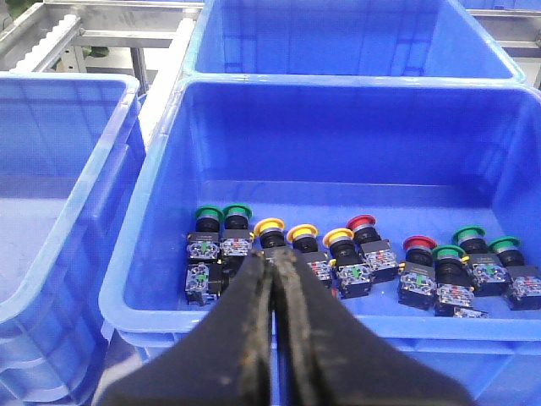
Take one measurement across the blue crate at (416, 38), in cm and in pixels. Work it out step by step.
True size ≈ 42.9 cm
Edges: (193, 34), (494, 41)
Apparent size = √((494 - 193)² + (41 - 34)²) = 301 px
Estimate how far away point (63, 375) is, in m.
0.342
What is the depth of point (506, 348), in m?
0.279
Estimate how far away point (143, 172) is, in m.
0.367
